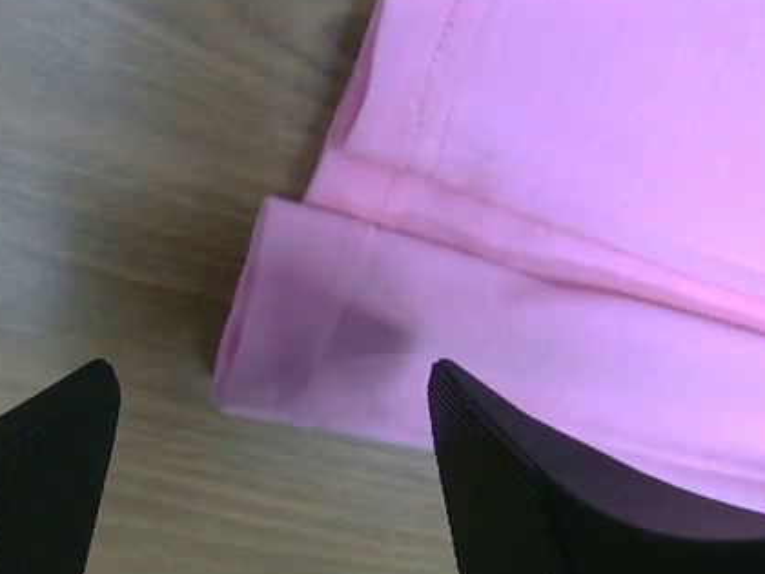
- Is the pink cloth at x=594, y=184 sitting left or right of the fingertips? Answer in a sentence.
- Relative to the end effector, the pink cloth falls on the right.
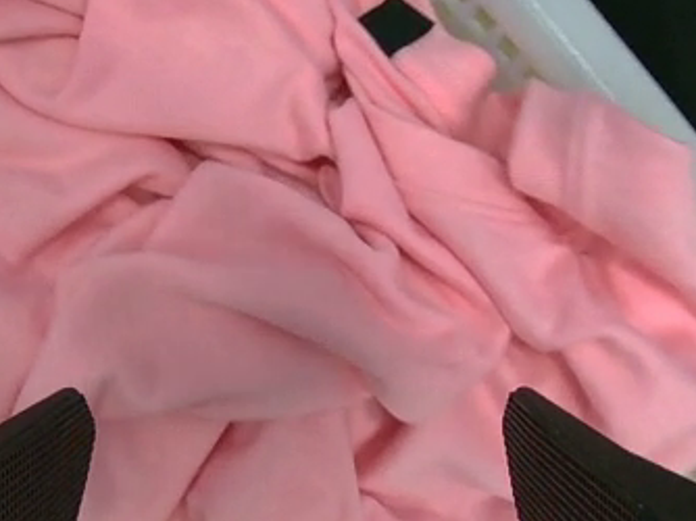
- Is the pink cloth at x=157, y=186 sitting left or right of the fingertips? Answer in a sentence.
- Relative to the end effector, the pink cloth at x=157, y=186 falls on the left.
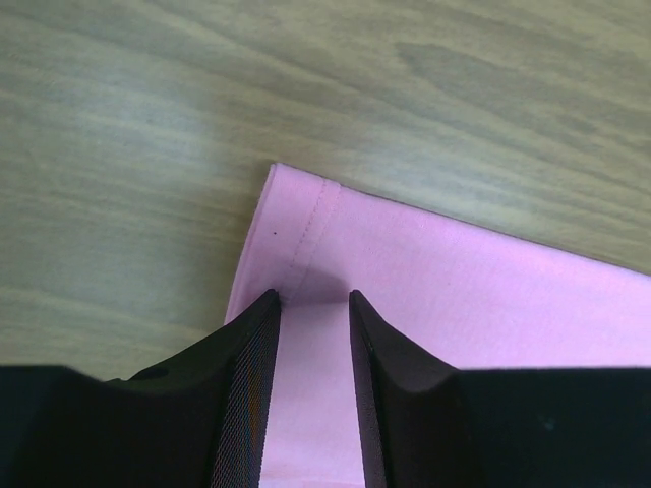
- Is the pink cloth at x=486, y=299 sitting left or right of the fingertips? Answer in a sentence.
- Relative to the end effector, the pink cloth falls on the right.
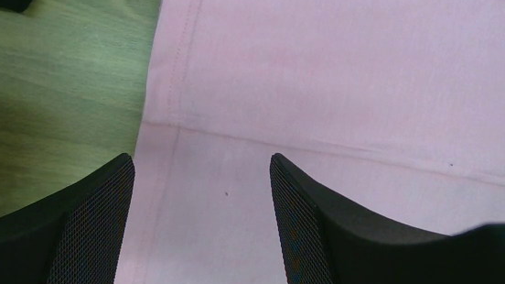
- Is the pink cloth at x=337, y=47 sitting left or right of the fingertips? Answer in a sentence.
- Relative to the end effector, the pink cloth falls on the right.
